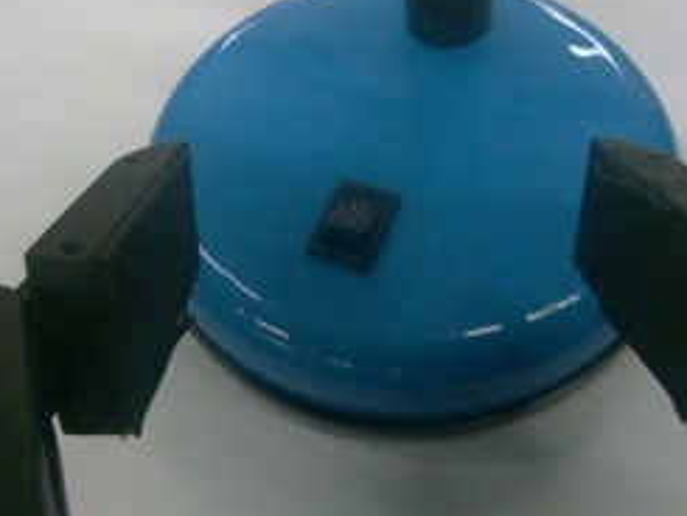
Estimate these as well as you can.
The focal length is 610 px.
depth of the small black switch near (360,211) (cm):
14
